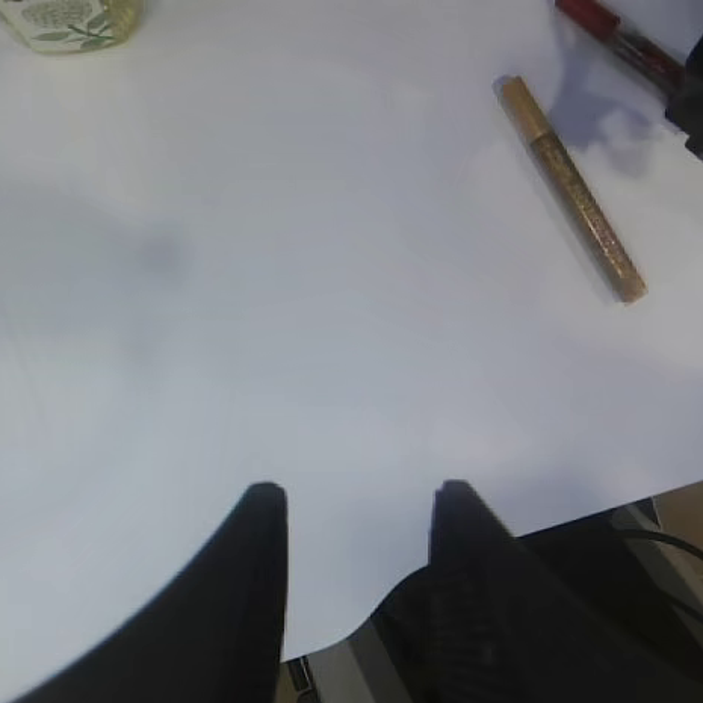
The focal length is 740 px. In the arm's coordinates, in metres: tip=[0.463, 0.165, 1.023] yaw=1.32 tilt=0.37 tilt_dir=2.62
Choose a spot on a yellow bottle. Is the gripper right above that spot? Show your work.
Yellow bottle: at (52, 26)
Going straight down, the gripper lands at: (300, 395)
Gap right in the image ≈ -0.111 m
Gap up in the image ≈ 0.164 m
Image right, in the arm's axes = (cos(yaw), sin(yaw)) = (cos(1.32), sin(1.32)) = (0.248, 0.969)
Image up, in the arm's axes = (-sin(yaw), cos(yaw)) = (-0.969, 0.248)
Move = gap right × image right + gap up × image up = -0.111 × (0.248, 0.969) + 0.164 × (-0.969, 0.248) = (-0.186, -0.067) m
Goal = tip + move = (0.463, 0.165) + (-0.186, -0.067) = (0.277, 0.098) m
Distance to move = √((-0.186)² + (-0.067)²) = 0.198 m
Lined up (within 0.02 m)? 0.198 ≥ 0.02, so no
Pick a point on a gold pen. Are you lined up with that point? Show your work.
Gold pen: at (532, 124)
Going straight down, the gripper lands at: (300, 395)
Gap right in the image ≈ 0.115 m
Gap up in the image ≈ 0.138 m
Image right, in the arm's axes = (cos(yaw), sin(yaw)) = (cos(1.32), sin(1.32)) = (0.248, 0.969)
Image up, in the arm's axes = (-sin(yaw), cos(yaw)) = (-0.969, 0.248)
Move = gap right × image right + gap up × image up = 0.115 × (0.248, 0.969) + 0.138 × (-0.969, 0.248) = (-0.105, 0.146) m
Goal = tip + move = (0.463, 0.165) + (-0.105, 0.146) = (0.358, 0.311) m
Distance to move = √((-0.105)² + 0.146²) = 0.180 m
Lined up (within 0.02 m)? 0.180 ≥ 0.02, so no
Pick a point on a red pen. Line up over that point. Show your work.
Red pen: at (664, 71)
Going straight down, the gripper lands at: (300, 395)
Gap right in the image ≈ 0.184 m
Gap up in the image ≈ 0.167 m
Image right, in the arm's axes = (cos(yaw), sin(yaw)) = (cos(1.32), sin(1.32)) = (0.248, 0.969)
Image up, in the arm's axes = (-sin(yaw), cos(yaw)) = (-0.969, 0.248)
Move = gap right × image right + gap up × image up = 0.184 × (0.248, 0.969) + 0.167 × (-0.969, 0.248) = (-0.116, 0.220) m
Goal = tip + move = (0.463, 0.165) + (-0.116, 0.220) = (0.347, 0.385) m
Distance to move = √((-0.116)² + 0.220²) = 0.249 m
Lined up before moving (within 0.02 m)? 0.249 ≥ 0.02, so no
